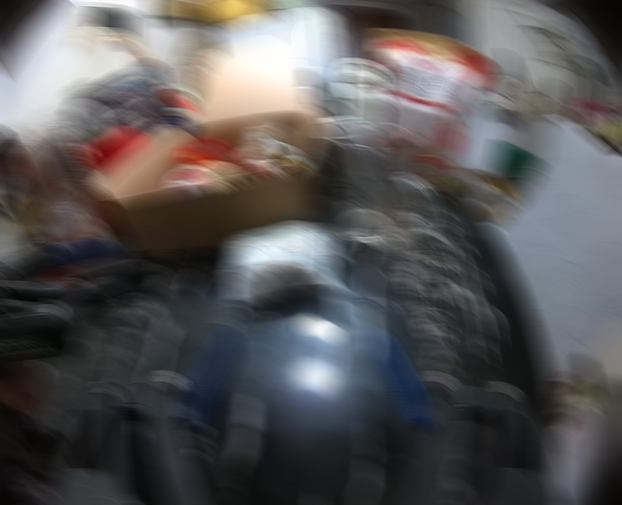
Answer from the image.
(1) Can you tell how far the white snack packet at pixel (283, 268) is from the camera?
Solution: Approximately 179 millimetres
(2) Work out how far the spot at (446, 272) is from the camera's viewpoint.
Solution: Approximately 211 millimetres
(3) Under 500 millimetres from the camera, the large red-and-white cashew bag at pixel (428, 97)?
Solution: Yes
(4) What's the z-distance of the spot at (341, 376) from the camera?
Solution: Approximately 159 millimetres
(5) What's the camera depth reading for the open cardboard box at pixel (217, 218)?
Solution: Approximately 220 millimetres
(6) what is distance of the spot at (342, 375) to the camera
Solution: Approximately 159 millimetres
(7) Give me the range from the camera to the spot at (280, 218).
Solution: Approximately 223 millimetres
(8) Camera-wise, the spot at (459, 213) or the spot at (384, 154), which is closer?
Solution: The spot at (384, 154)
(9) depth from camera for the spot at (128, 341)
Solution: Approximately 185 millimetres
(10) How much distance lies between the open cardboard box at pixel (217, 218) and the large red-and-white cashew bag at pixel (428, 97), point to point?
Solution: Approximately 299 millimetres
